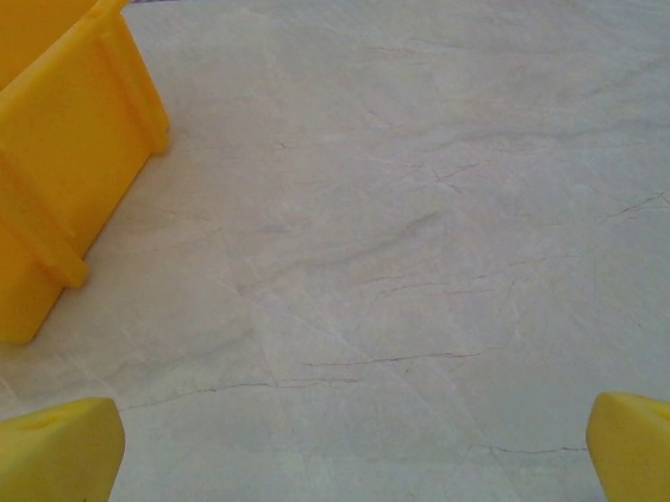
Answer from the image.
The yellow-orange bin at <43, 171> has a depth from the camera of 183 mm.
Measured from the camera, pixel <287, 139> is 259 mm away.
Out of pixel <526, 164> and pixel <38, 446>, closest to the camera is pixel <38, 446>.
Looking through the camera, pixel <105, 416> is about 90 mm away.
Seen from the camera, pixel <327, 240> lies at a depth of 210 mm.
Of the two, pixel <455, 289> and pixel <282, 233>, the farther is pixel <282, 233>.
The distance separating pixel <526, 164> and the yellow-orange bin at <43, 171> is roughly 213 mm.
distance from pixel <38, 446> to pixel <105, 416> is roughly 17 mm
